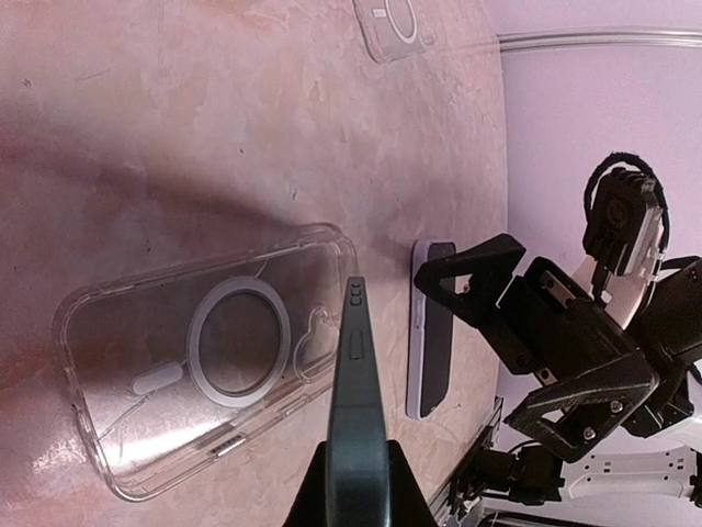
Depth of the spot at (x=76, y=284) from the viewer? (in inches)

3.8in or so.

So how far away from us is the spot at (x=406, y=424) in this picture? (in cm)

The spot at (x=406, y=424) sits about 30.9cm away.

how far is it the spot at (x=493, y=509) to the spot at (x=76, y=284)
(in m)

That's roughly 0.900m.

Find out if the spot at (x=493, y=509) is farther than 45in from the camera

No.

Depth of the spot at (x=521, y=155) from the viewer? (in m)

0.690m, roughly.

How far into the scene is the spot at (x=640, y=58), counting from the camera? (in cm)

54.5cm from the camera.

